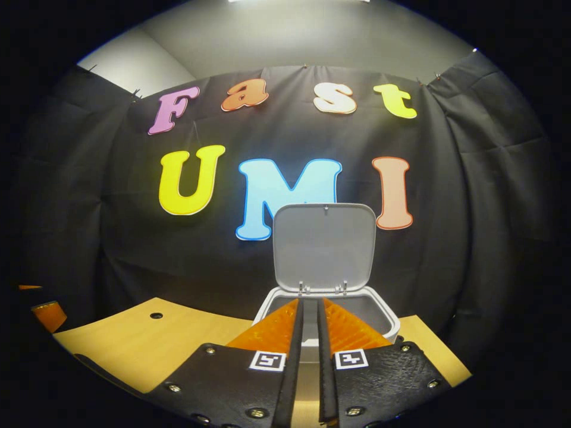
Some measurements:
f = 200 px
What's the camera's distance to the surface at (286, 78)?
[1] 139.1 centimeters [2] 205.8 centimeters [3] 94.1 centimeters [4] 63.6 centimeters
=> 4
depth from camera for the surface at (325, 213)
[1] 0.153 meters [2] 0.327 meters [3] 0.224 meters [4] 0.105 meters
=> 2
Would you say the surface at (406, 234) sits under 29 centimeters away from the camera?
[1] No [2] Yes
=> 1
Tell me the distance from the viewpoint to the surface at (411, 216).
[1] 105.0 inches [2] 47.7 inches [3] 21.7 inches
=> 3
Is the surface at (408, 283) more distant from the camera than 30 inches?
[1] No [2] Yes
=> 1
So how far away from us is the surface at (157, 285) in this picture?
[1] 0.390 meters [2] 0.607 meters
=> 2
